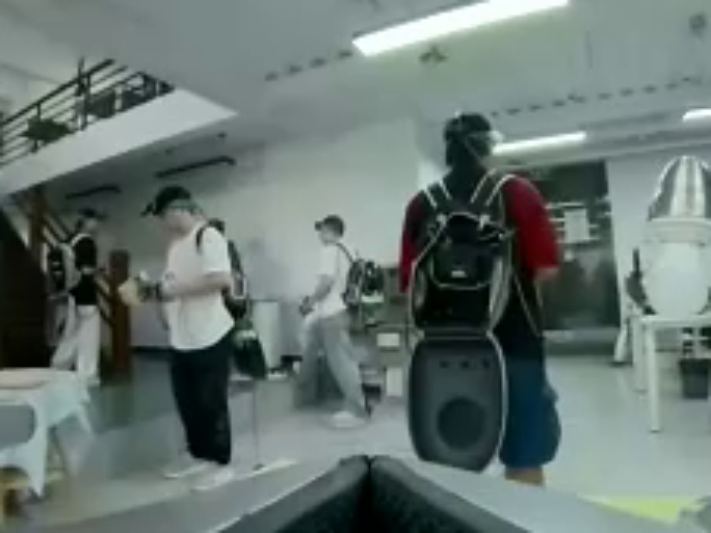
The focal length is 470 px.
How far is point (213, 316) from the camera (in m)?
2.60
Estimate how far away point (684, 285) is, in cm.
33.2
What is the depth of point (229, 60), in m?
3.53
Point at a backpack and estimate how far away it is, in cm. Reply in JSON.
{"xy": [463, 278], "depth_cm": 148.2}
